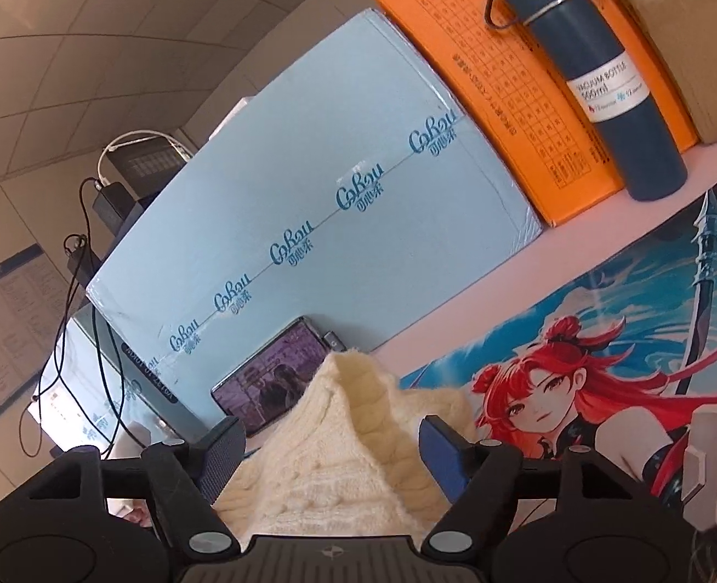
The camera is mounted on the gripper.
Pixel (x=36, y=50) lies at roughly 1481 mm from the camera.
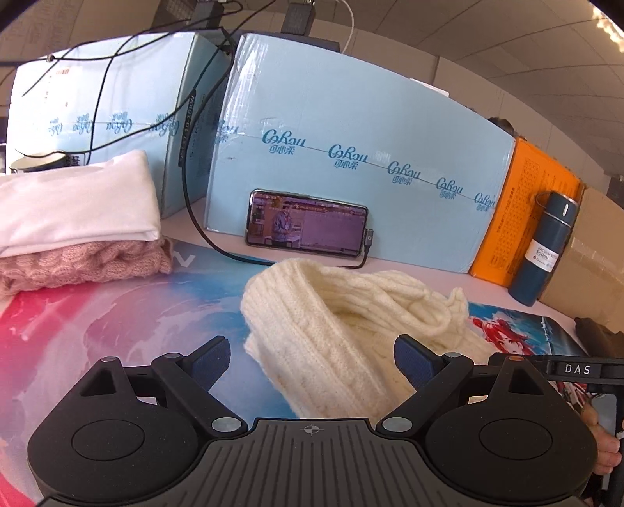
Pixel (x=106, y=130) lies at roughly 323 mm from the camera.
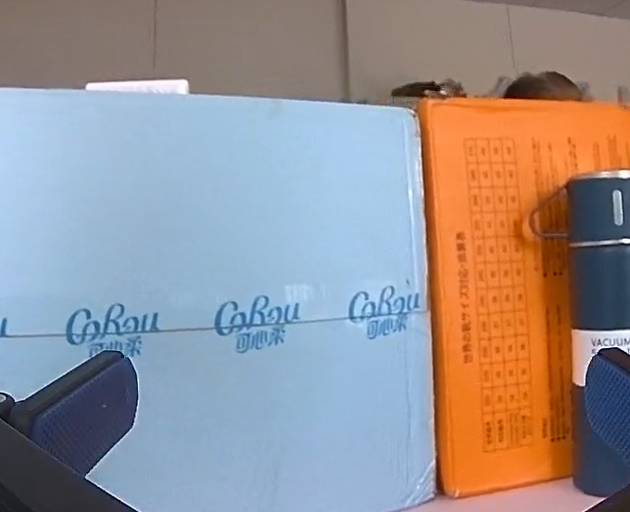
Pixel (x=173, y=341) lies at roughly 399 mm from the camera.
